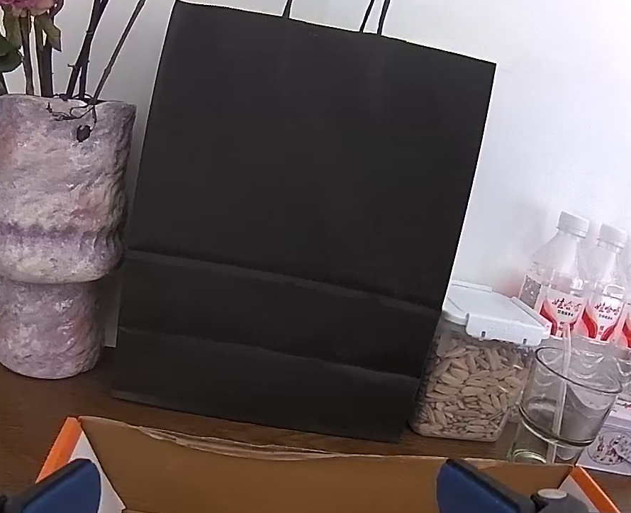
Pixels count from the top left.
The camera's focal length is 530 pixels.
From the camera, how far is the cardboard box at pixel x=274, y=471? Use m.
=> about 0.283 metres
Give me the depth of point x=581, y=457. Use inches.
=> about 17.9 inches
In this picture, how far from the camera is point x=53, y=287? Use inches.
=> about 15.8 inches
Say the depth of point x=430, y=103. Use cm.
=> about 38.5 centimetres
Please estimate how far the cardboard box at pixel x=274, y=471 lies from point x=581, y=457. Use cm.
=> about 34.5 centimetres
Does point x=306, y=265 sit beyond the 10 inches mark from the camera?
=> yep
